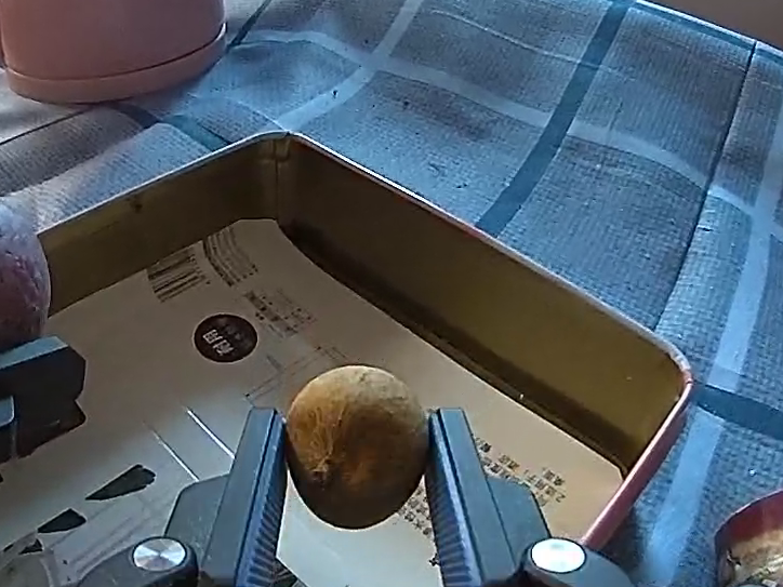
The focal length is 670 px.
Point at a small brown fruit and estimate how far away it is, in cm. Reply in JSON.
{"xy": [358, 447], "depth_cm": 10.5}
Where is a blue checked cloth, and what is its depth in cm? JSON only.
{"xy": [774, 203], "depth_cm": 24.9}
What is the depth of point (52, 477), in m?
0.156
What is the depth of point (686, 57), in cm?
29.3
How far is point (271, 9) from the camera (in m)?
0.390
